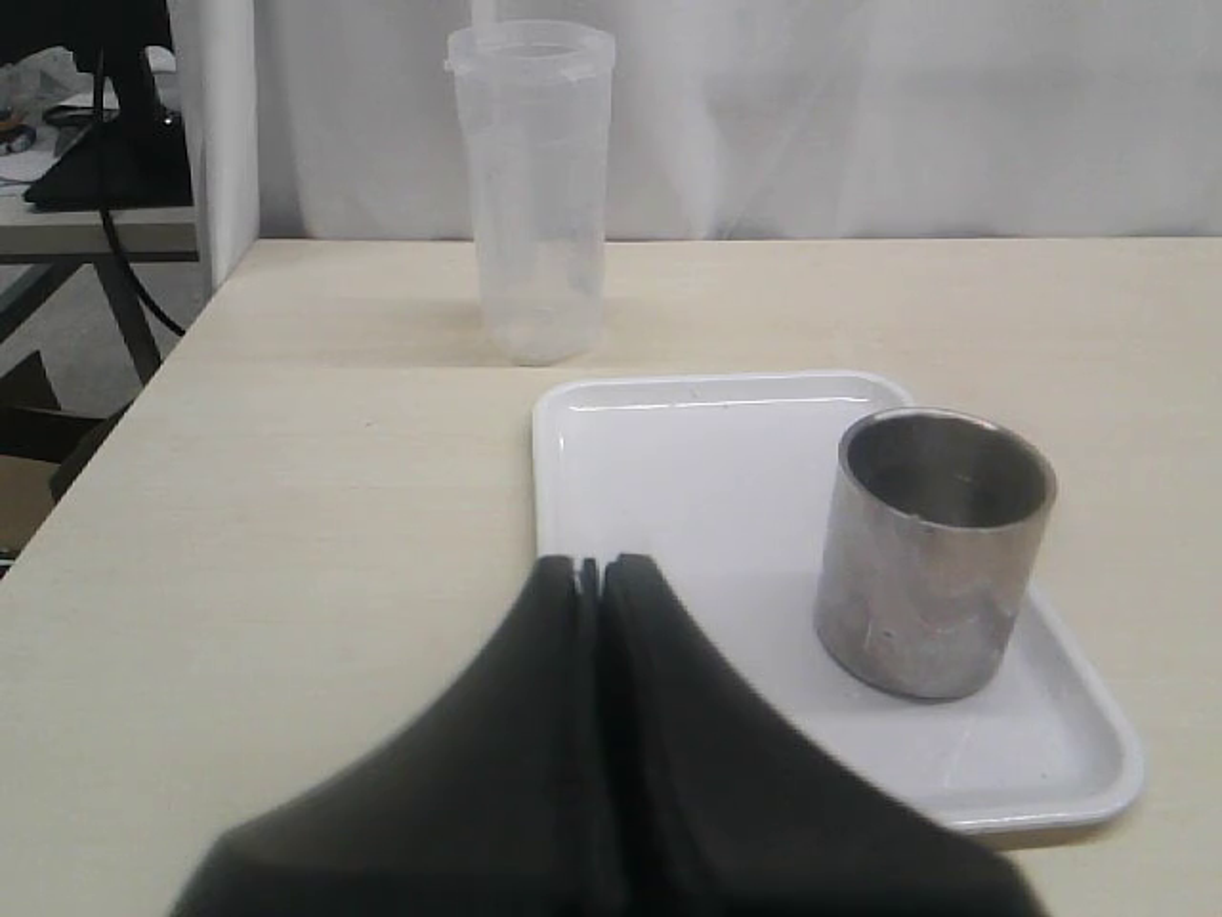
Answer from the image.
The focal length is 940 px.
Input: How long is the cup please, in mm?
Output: 105 millimeters
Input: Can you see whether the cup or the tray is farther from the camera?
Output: the tray
